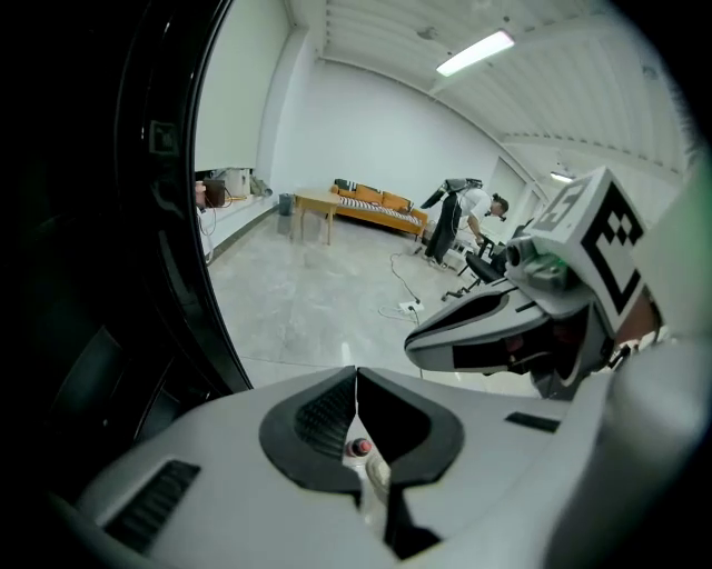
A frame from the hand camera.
Estimate how far from the lens the point at (369, 243) is. Give it in metres.
2.29 m.

Which of the point at (340, 237) and the point at (371, 285) is the camera farther from?
The point at (340, 237).

Of the point at (363, 152) and the point at (284, 168), which one is farther from the camera?
The point at (363, 152).

Tell me how far into the scene the point at (230, 200) sits, measured from the camera. Give it in metres.
1.10 m.

what is distance of the point at (389, 246) to the camera
Give it in metres.
2.46 m.

